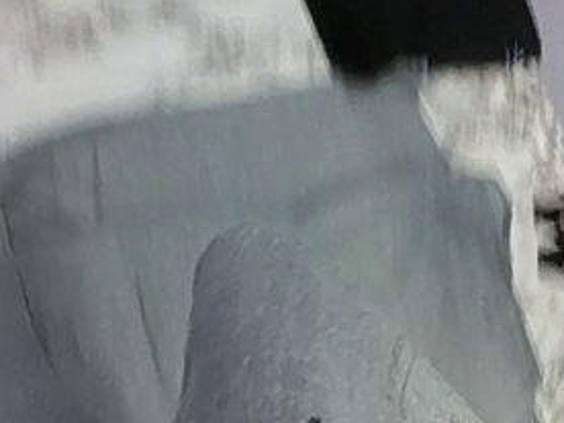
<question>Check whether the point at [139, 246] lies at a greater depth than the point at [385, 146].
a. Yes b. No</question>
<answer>b</answer>
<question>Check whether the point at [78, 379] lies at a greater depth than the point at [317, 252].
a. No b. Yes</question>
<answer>a</answer>
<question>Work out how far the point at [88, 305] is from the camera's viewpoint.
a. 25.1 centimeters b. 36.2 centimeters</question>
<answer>b</answer>
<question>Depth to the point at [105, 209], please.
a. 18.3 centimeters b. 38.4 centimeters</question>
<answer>b</answer>
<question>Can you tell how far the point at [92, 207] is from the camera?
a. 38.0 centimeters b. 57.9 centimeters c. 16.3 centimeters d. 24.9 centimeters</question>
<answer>a</answer>
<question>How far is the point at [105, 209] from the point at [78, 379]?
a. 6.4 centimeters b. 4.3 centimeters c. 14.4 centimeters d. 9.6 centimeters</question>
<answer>d</answer>
